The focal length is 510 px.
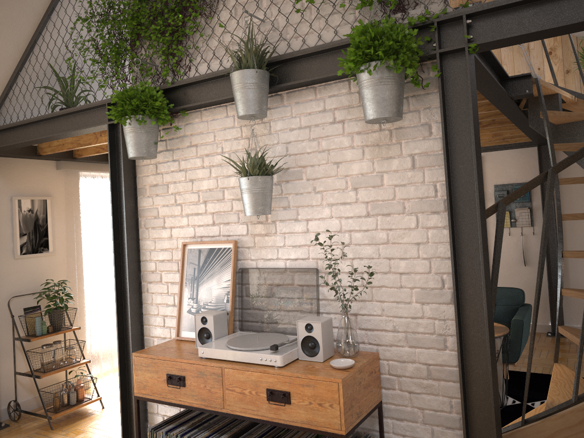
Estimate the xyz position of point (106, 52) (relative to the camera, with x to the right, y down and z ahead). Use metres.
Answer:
(-1.25, -0.97, 3.39)

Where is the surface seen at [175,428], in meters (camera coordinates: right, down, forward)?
(-0.62, 1.24, 2.72)

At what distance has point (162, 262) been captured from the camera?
3.28 m

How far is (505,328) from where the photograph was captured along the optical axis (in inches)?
167

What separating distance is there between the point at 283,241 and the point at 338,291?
16.4 inches

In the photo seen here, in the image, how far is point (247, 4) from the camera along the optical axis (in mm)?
2930

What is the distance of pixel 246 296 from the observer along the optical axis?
2.90m

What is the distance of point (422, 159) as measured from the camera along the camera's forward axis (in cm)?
240

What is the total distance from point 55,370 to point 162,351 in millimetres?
2269

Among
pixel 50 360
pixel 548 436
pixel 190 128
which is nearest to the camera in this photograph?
pixel 548 436

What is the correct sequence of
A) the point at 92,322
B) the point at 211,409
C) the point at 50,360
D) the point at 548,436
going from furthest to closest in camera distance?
the point at 92,322 → the point at 50,360 → the point at 211,409 → the point at 548,436

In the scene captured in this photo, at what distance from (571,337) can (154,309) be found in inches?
100

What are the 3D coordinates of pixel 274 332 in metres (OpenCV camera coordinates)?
(-0.10, 0.74, 2.78)

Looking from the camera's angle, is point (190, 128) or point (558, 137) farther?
point (558, 137)

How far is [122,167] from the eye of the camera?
3.33 meters

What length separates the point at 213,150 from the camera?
120 inches

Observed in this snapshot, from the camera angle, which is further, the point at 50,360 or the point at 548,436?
the point at 50,360

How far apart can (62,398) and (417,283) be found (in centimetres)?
358

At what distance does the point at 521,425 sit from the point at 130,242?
2.47 metres

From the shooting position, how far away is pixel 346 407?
2.14m

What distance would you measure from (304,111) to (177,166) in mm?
966

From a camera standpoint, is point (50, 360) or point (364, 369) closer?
point (364, 369)

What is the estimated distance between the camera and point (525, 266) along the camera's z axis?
6.50 meters
